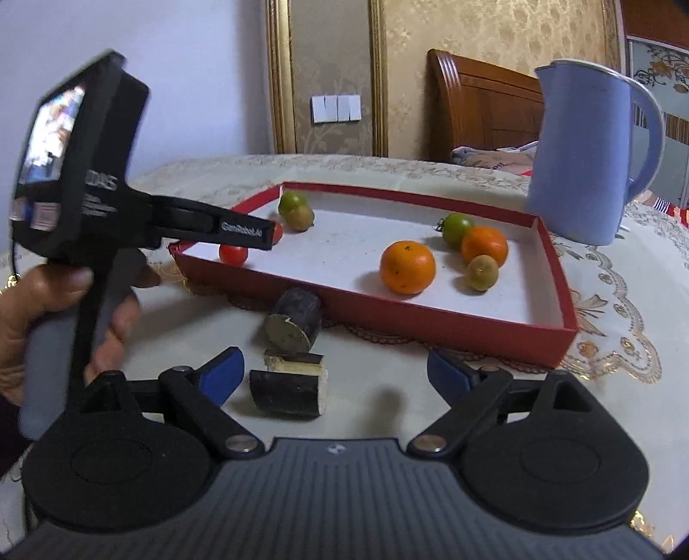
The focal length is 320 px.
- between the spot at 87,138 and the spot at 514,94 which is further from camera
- The spot at 514,94.
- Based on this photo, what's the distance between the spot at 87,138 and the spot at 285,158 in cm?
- About 63.0 centimetres.
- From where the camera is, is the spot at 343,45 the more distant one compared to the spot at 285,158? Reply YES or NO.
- YES.
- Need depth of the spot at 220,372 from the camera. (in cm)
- About 10.5 centimetres.
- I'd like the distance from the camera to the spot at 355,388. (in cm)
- About 17.3 centimetres.
